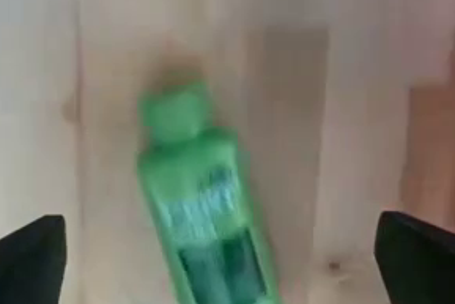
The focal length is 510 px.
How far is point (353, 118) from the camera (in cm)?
18.8
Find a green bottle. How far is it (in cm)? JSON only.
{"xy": [211, 244], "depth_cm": 17.5}
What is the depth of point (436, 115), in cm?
18.6
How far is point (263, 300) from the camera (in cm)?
18.4
